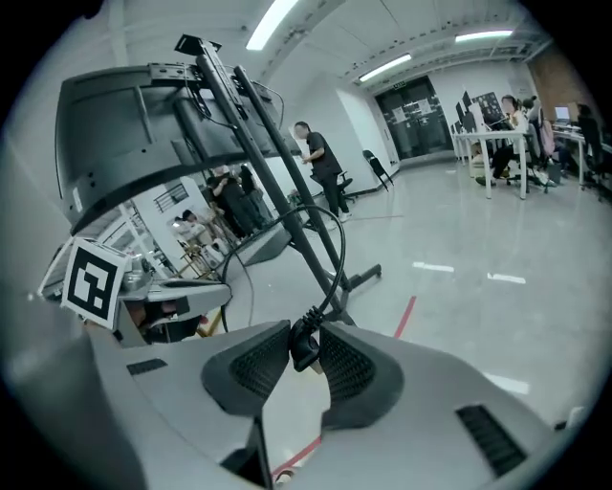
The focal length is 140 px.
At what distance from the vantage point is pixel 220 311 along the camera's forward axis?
1.474 m

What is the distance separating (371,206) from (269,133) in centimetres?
220.1

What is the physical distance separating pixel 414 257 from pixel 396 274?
8.78 inches

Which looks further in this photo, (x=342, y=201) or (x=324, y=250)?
(x=342, y=201)

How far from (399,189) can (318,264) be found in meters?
2.781

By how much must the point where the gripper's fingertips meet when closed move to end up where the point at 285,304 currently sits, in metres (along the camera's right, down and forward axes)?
(-0.175, 0.421, 1.101)

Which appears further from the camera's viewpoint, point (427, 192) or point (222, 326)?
point (427, 192)

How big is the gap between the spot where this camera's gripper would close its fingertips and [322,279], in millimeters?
553

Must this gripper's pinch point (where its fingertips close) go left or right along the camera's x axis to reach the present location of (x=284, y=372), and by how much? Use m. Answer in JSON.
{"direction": "left", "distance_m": 0.119}

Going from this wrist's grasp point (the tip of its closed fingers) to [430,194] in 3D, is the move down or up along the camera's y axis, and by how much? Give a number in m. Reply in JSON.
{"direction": "up", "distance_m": 0.875}

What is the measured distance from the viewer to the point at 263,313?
4.039ft

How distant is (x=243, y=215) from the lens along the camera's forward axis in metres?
2.628

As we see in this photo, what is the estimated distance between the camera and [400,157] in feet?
12.584

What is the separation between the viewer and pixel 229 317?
1.384 m

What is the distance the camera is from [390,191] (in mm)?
2520

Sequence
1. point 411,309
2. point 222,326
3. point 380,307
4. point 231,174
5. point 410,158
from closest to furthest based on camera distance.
1. point 411,309
2. point 380,307
3. point 222,326
4. point 231,174
5. point 410,158

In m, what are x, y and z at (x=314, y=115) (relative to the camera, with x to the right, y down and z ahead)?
(0.179, -3.125, 2.626)

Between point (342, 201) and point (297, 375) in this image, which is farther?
point (342, 201)

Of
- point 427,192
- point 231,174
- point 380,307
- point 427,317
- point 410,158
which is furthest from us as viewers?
point 410,158

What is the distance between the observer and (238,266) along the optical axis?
239.2 cm

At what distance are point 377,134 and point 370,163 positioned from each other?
4.517 feet

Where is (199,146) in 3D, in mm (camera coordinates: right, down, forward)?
(-340, -329, 338)

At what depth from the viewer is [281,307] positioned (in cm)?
119.9

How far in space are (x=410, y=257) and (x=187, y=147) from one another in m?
1.409

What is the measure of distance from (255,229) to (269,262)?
1016mm

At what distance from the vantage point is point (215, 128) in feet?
1.234

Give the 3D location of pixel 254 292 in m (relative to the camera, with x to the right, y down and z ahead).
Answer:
(-0.608, 0.496, 1.619)
